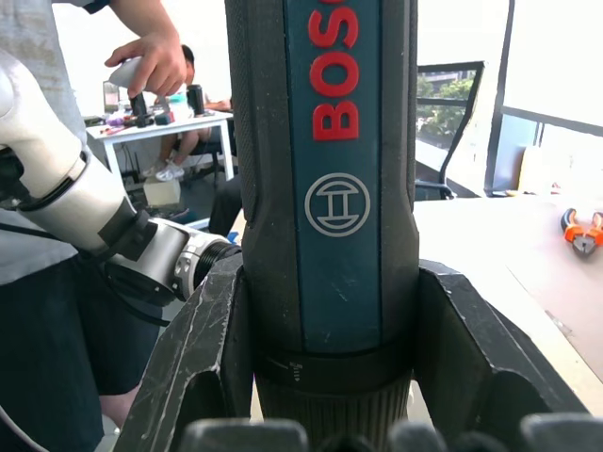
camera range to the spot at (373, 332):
75 mm
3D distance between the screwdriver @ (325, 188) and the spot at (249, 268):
23 mm
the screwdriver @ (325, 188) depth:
66 mm
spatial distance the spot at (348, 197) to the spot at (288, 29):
30 mm
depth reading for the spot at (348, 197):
67 mm
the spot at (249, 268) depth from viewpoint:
75 mm
